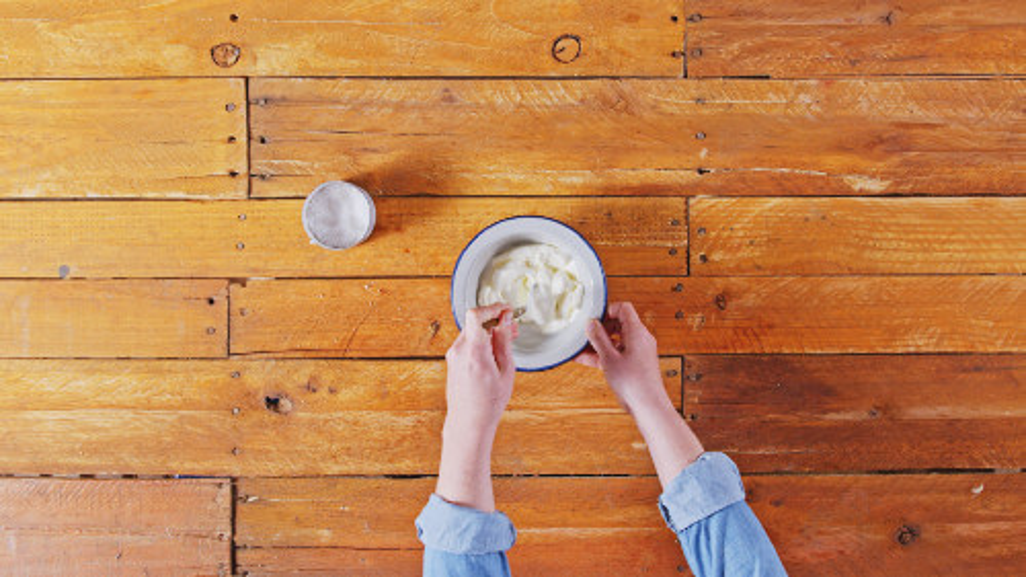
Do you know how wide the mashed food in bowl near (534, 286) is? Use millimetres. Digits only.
105

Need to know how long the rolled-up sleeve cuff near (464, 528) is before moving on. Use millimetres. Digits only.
96

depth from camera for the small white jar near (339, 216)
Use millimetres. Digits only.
899

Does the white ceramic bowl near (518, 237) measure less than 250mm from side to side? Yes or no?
Yes.

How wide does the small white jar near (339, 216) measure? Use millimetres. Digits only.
74

